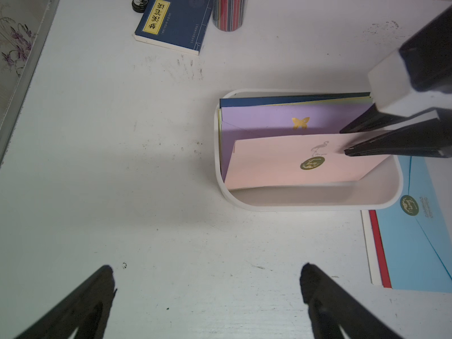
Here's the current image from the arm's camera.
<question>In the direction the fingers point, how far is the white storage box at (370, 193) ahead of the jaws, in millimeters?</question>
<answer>About 165 mm</answer>
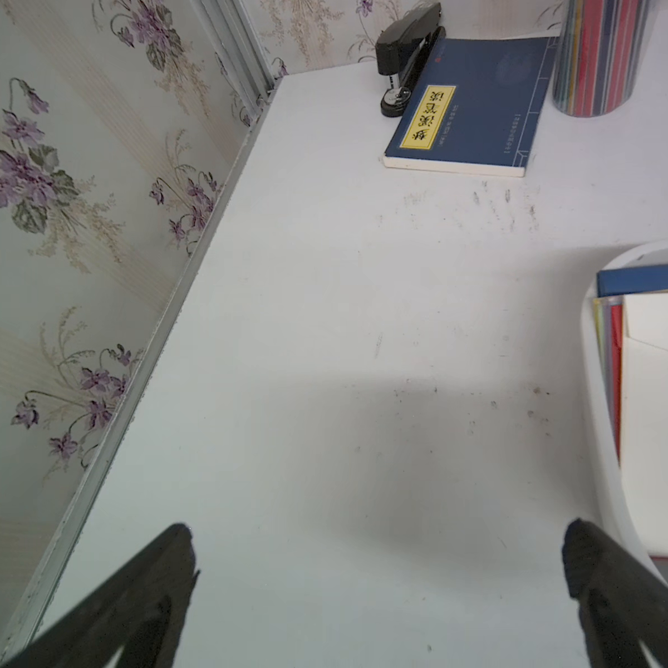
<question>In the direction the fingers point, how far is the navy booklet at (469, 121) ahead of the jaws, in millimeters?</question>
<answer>About 331 mm</answer>
